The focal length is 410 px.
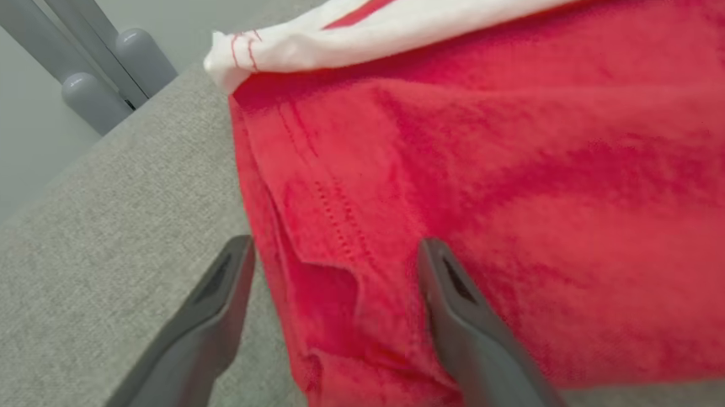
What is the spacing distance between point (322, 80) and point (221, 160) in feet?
0.151

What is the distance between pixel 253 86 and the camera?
149 mm

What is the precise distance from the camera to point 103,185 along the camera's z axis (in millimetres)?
151

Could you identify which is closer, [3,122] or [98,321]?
[98,321]

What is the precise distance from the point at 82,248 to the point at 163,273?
0.040 metres

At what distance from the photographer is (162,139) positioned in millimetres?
160

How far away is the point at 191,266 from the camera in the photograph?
0.119 metres

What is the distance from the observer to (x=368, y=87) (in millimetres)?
140

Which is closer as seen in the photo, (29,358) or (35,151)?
(29,358)

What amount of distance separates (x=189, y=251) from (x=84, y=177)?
0.246ft

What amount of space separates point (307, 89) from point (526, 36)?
7.6 cm

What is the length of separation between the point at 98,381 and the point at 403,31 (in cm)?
14.4

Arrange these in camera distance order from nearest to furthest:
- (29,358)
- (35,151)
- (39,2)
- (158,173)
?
1. (29,358)
2. (158,173)
3. (39,2)
4. (35,151)

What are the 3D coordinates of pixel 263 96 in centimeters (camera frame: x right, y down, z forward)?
(-3.5, -3.8, 14.7)

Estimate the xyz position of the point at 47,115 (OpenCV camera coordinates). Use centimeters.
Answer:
(-30.2, -8.6, 36.7)

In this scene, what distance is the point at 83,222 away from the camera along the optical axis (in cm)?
14.1

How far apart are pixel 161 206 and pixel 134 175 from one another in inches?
1.01

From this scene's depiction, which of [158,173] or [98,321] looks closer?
[98,321]

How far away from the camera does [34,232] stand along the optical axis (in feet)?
0.474

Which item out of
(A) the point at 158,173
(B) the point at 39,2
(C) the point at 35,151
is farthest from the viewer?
(C) the point at 35,151

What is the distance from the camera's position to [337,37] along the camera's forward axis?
0.142 metres

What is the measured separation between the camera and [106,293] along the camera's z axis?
0.391ft

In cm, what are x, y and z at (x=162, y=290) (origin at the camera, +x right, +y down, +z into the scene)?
(-5.9, 2.6, 11.6)
